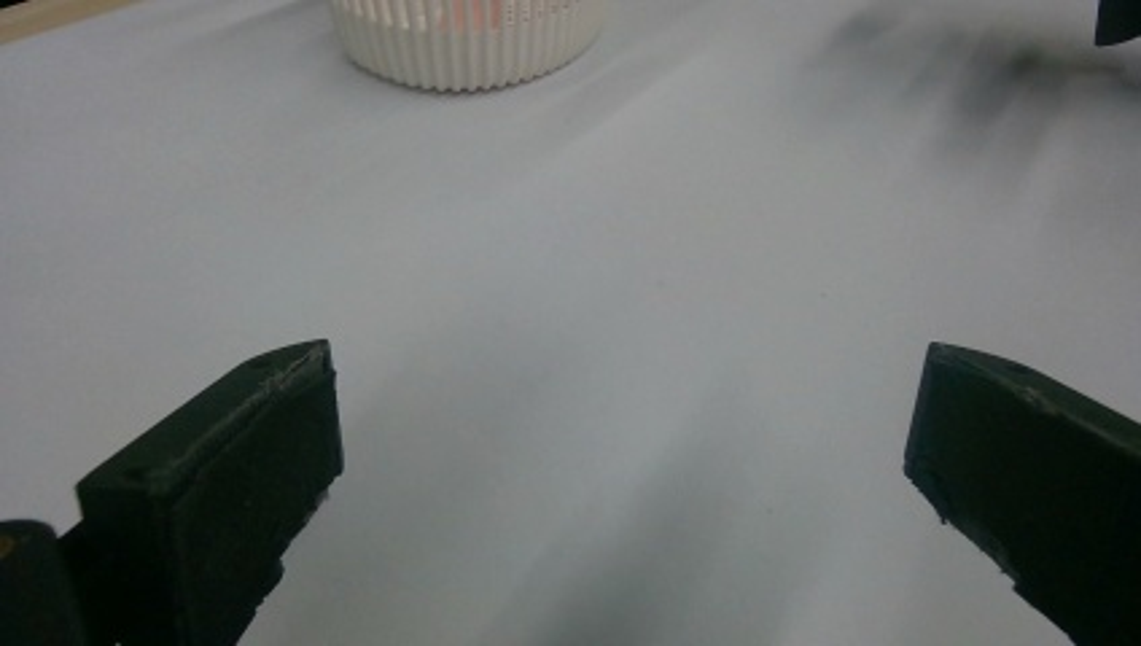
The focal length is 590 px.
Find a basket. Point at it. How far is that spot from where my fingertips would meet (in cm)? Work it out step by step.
Where the fingertips would meet: at (620, 362), depth ≈ 11.4 cm
Basket: at (458, 47), depth ≈ 25.8 cm
Forward = object depth − fingertip depth = 25.8 − 11.4 = 14.4 cm
Right of the fingertips ≈ -5.9 cm
Down from the fingertips ≈ -13.0 cm
Straight-line distance = √(forward² + right² + down²) = √(14.4² + (-5.9)² + (-13.0)²) = 20.3 cm
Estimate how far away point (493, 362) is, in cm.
19.1
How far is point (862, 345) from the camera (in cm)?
20.4
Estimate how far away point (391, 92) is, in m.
0.283
